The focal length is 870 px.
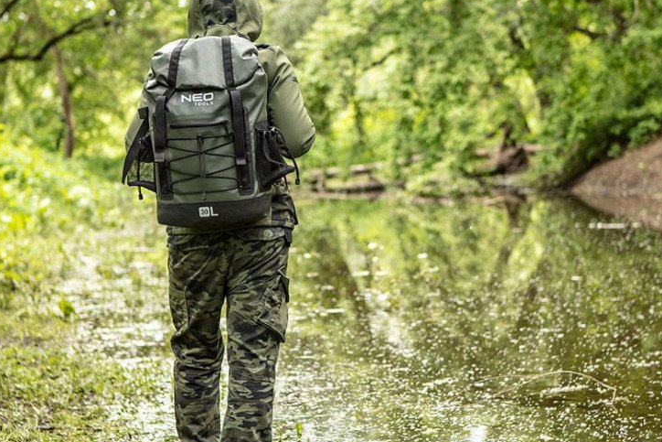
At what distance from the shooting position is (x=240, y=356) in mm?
3592

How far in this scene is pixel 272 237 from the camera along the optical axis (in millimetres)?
3585

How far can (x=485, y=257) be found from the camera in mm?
10341

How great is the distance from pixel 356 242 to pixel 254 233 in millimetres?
9087

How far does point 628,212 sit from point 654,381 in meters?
10.5

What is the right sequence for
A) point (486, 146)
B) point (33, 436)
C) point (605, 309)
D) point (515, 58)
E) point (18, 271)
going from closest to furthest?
point (33, 436)
point (605, 309)
point (18, 271)
point (515, 58)
point (486, 146)

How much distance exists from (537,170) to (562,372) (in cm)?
1753

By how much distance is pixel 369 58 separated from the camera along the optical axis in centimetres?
2086

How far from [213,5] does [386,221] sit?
12500 mm

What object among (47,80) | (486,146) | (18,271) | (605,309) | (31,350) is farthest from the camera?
(47,80)

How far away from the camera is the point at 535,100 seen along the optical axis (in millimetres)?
28404

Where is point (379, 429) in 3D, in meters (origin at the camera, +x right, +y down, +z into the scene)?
(0.24, 1.03, 4.31)

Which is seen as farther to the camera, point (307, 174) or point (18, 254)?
point (307, 174)

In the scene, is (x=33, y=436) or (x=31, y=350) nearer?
(x=33, y=436)

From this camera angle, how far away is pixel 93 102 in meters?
33.5

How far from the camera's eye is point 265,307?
358 centimetres

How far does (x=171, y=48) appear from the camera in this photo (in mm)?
3517

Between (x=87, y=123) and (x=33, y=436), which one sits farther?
(x=87, y=123)

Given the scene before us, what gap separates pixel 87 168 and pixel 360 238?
16759 mm

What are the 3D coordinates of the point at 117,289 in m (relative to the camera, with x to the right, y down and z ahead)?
(-2.03, 0.65, 8.29)

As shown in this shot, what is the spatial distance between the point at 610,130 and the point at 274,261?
18858 mm

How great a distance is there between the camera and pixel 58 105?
3483 cm

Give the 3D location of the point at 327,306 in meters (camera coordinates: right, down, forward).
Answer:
(-0.03, 0.76, 7.74)
